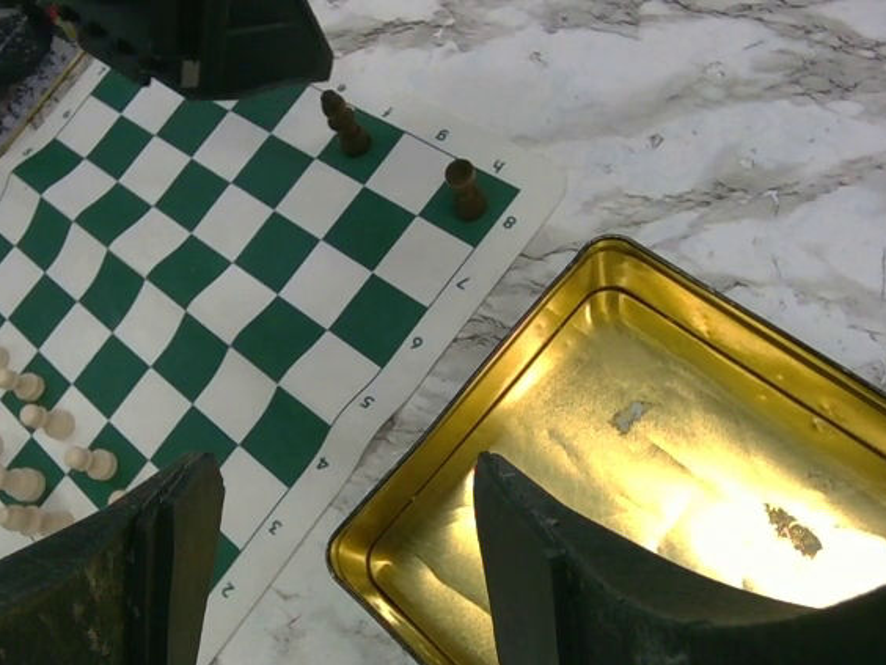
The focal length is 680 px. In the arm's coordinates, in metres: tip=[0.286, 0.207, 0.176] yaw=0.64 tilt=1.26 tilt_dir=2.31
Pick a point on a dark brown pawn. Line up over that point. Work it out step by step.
Dark brown pawn: at (468, 195)
Spot straight below the gripper: (473, 553)
Offset right in the picture: about 0.013 m
Offset up in the picture: about 0.161 m
Picture right, in the arm's axes = (cos(yaw), sin(yaw)) = (cos(0.64), sin(0.64)) = (0.802, 0.597)
Picture up, in the arm's axes = (-sin(yaw), cos(yaw)) = (-0.597, 0.802)
Move = offset right * picture right + offset up * picture up = 0.013 * (0.802, 0.597) + 0.161 * (-0.597, 0.802) = (-0.086, 0.137) m
New position = tip + move = (0.286, 0.207) + (-0.086, 0.137) = (0.200, 0.344) m
Distance to move = sqrt((-0.086)^2 + 0.137^2) = 0.162 m
Lined up already (within 0.02 m)? 0.162 >= 0.02, so no
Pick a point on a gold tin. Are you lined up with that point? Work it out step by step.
Gold tin: at (676, 417)
Spot straight below the gripper: (473, 553)
Offset right in the picture: about 0.088 m
Offset up in the picture: about 0.049 m
Picture right, in the arm's axes = (cos(yaw), sin(yaw)) = (cos(0.64), sin(0.64)) = (0.802, 0.597)
Picture up, in the arm's axes = (-sin(yaw), cos(yaw)) = (-0.597, 0.802)
Move = offset right * picture right + offset up * picture up = 0.088 * (0.802, 0.597) + 0.049 * (-0.597, 0.802) = (0.041, 0.092) m
New position = tip + move = (0.286, 0.207) + (0.041, 0.092) = (0.327, 0.299) m
Distance to move = sqrt(0.041^2 + 0.092^2) = 0.101 m
Lined up (within 0.02 m)? 0.101 >= 0.02, so no
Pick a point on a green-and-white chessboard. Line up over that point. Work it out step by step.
Green-and-white chessboard: at (233, 279)
Spot straight below the gripper: (473, 553)
Offset right in the picture: about -0.120 m
Offset up in the picture: about 0.150 m
Picture right, in the arm's axes = (cos(yaw), sin(yaw)) = (cos(0.64), sin(0.64)) = (0.802, 0.597)
Picture up, in the arm's axes = (-sin(yaw), cos(yaw)) = (-0.597, 0.802)
Move = offset right * picture right + offset up * picture up = -0.120 * (0.802, 0.597) + 0.150 * (-0.597, 0.802) = (-0.186, 0.049) m
New position = tip + move = (0.286, 0.207) + (-0.186, 0.049) = (0.100, 0.256) m
Distance to move = sqrt((-0.186)^2 + 0.049^2) = 0.192 m
Lined up already (within 0.02 m)? 0.192 >= 0.02, so no
